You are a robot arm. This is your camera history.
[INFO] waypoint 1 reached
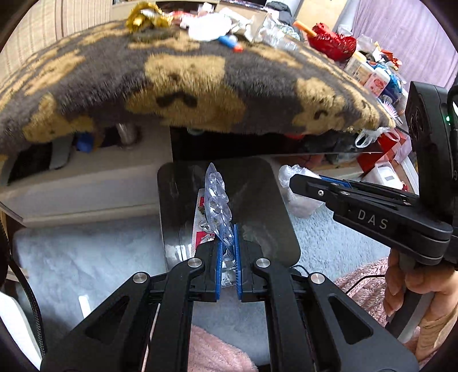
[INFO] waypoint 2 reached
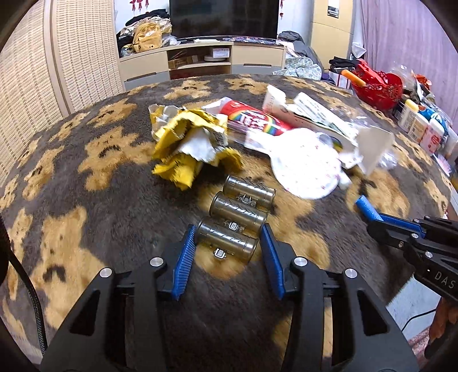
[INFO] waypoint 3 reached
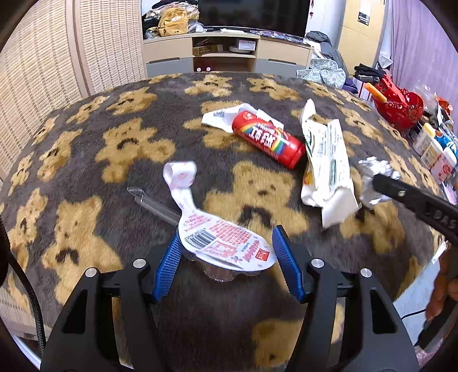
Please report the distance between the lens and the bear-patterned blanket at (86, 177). ~0.166 m
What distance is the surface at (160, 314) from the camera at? ~0.095 m
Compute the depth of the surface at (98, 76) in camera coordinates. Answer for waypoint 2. ~0.528 m
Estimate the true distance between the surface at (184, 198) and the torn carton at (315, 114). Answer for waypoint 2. ~0.165 m
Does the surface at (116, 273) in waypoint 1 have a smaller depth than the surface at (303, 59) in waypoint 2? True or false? true
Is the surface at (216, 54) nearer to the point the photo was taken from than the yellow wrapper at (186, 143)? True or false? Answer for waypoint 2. false
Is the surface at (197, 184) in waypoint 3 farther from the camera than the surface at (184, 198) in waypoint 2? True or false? true
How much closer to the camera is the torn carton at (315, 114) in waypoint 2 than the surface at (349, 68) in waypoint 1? 0.226 m
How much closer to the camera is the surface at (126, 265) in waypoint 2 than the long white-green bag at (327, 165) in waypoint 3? 0.057 m
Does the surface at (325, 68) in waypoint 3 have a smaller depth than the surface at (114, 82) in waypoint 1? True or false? false
